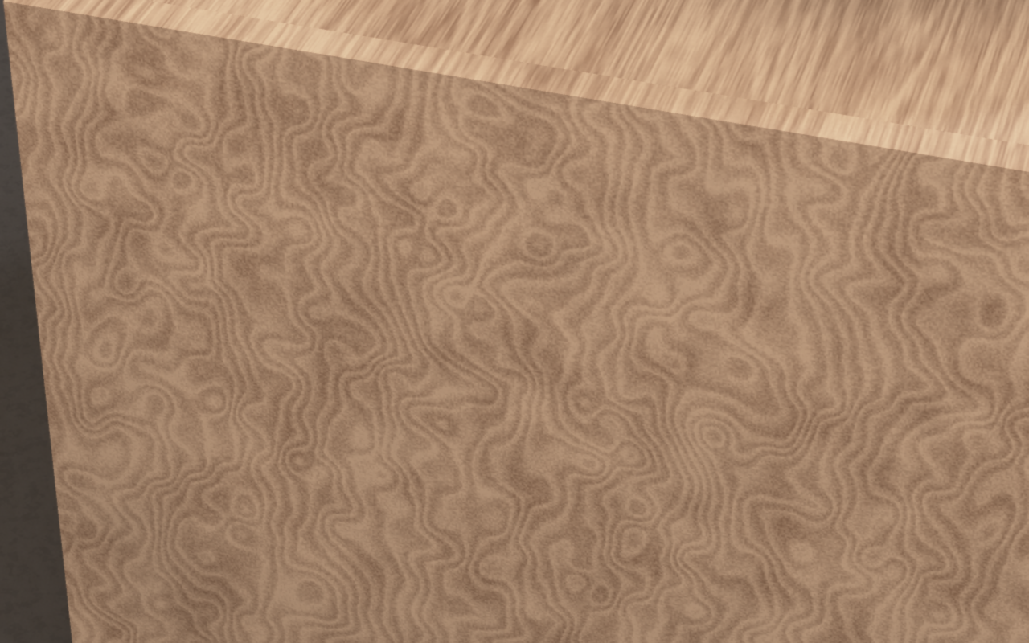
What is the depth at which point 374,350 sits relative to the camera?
1.879 feet

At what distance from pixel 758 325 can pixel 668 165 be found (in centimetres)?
3.9

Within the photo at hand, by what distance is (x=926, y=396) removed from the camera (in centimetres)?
53.8

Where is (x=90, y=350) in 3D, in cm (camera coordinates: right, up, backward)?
(-9.2, -0.6, -59.6)

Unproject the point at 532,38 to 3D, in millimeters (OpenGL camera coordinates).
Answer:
(4, 56, -542)

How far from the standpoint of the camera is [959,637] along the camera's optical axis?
57.0cm

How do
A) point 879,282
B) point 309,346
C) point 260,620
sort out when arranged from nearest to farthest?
1. point 879,282
2. point 309,346
3. point 260,620

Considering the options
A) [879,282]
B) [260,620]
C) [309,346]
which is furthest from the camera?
[260,620]

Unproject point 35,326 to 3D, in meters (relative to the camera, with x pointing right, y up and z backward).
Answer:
(-0.137, -0.002, -0.787)

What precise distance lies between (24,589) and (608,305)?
21.7cm

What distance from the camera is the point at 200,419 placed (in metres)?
0.60

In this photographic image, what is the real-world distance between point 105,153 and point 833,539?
0.17 metres

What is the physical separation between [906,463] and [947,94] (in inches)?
2.97

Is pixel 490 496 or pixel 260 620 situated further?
pixel 260 620

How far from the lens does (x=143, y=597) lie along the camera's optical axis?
2.082ft

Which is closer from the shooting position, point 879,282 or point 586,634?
point 879,282

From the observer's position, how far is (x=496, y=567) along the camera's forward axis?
597 mm

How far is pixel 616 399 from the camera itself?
1.841 feet

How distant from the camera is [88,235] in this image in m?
0.58

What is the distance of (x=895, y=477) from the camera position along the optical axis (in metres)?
0.55

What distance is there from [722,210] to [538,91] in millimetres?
42

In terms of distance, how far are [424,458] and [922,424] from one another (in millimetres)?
109

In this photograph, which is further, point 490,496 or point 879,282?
point 490,496
